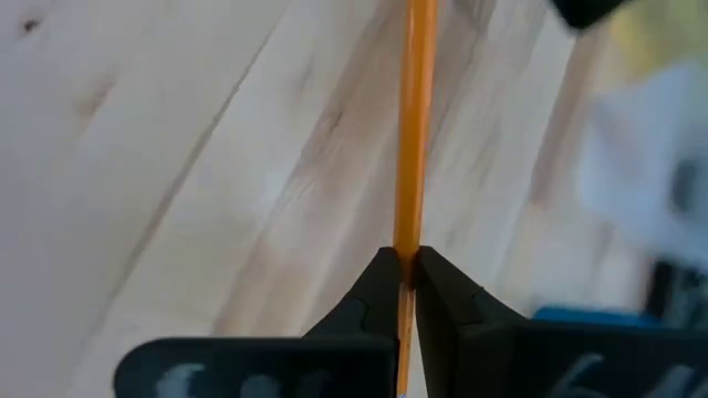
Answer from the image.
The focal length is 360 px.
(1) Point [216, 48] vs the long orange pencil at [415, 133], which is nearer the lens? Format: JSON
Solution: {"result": "long orange pencil at [415, 133]"}
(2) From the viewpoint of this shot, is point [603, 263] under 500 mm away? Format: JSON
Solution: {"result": true}
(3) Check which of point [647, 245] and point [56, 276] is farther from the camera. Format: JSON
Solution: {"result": "point [647, 245]"}
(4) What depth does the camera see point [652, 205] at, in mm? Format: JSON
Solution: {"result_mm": 384}
